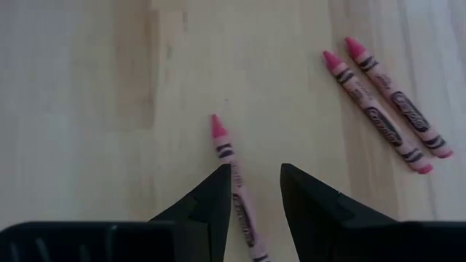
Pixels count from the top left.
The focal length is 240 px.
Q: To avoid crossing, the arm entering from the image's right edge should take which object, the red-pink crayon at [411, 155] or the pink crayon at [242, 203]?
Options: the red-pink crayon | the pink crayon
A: the red-pink crayon
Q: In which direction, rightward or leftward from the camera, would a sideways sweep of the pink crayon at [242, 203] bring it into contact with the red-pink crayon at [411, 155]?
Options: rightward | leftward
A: rightward
